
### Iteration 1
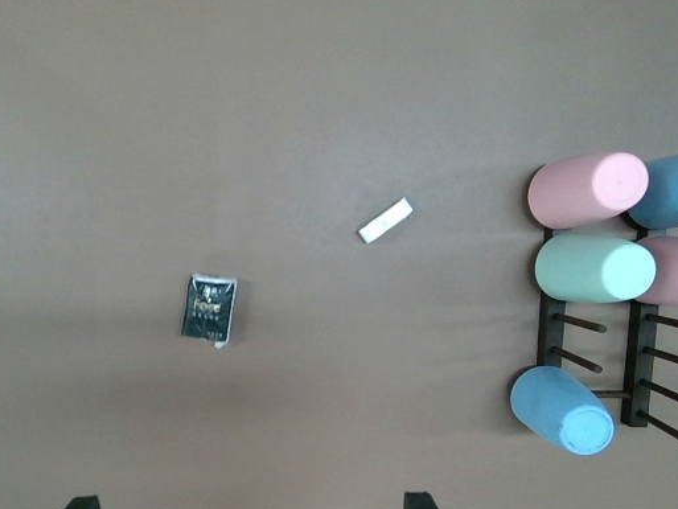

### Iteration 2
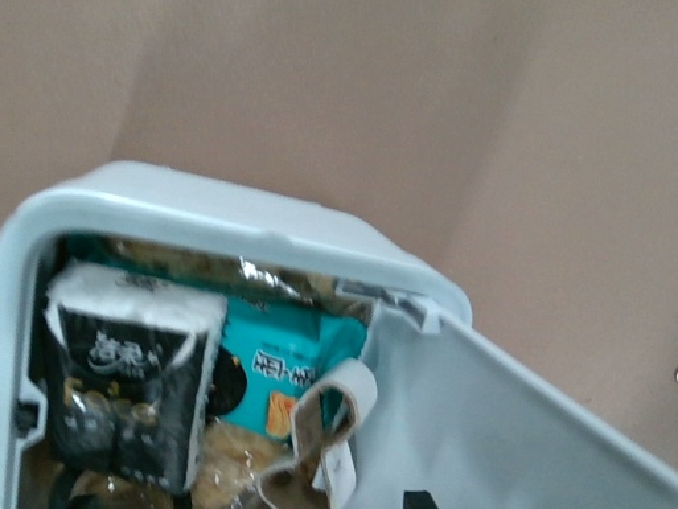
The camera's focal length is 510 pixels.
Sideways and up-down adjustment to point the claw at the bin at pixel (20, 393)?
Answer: 7 centimetres to the left, 4 centimetres up.
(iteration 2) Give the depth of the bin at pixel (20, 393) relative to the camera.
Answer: Approximately 16 centimetres.
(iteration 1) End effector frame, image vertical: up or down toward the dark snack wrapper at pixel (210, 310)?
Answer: Up.
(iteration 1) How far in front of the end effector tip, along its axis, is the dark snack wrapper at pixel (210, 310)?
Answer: Approximately 44 centimetres.
